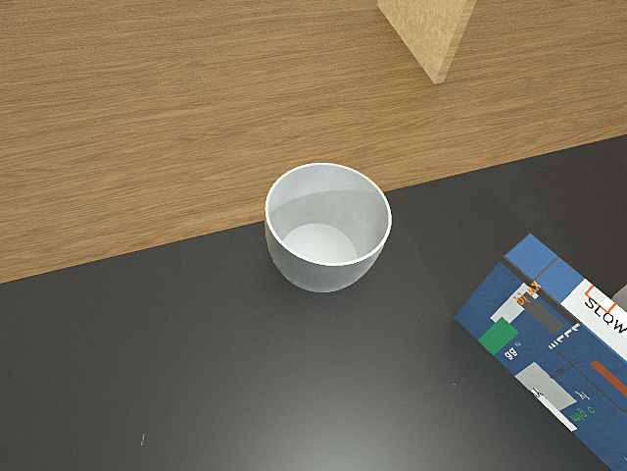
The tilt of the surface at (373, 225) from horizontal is 82 degrees.
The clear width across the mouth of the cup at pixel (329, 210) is 78 mm.
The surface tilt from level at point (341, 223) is 65 degrees.
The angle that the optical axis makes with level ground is 55 degrees.
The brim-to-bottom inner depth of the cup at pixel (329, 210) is 55 mm.
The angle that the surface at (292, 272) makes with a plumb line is 8 degrees.
